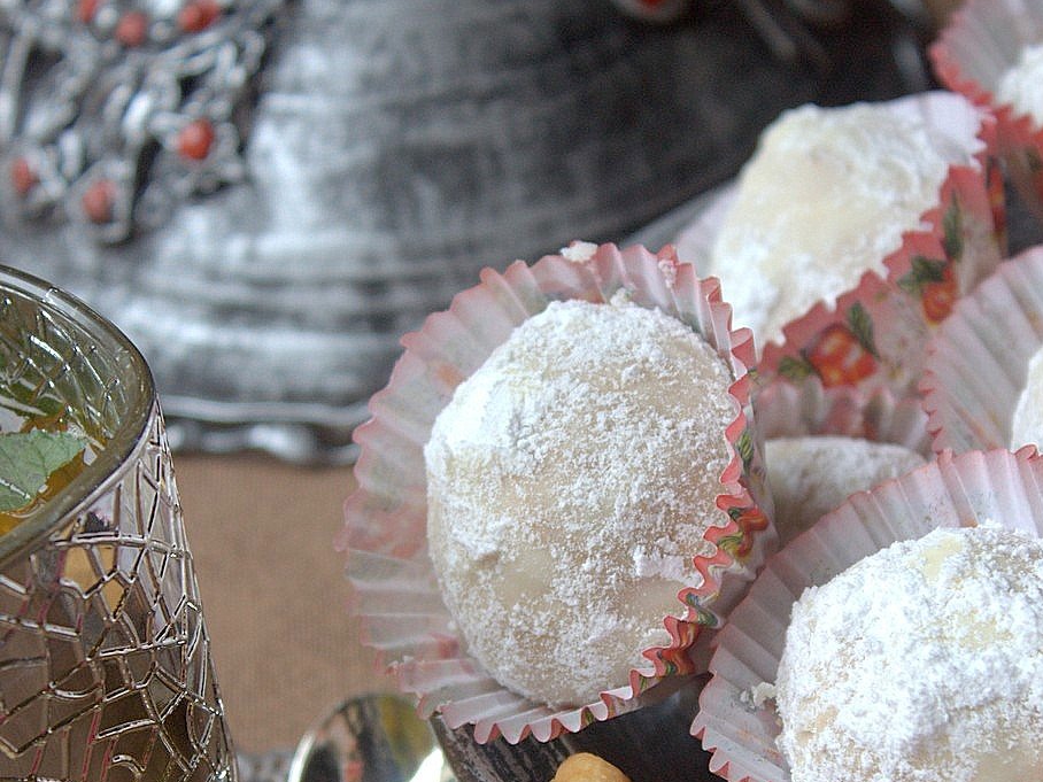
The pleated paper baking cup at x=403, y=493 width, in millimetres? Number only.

52

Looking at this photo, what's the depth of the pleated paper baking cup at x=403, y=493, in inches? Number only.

10.5

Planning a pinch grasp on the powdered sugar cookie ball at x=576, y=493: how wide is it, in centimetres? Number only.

2.9

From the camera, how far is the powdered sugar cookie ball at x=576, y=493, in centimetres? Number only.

24.5

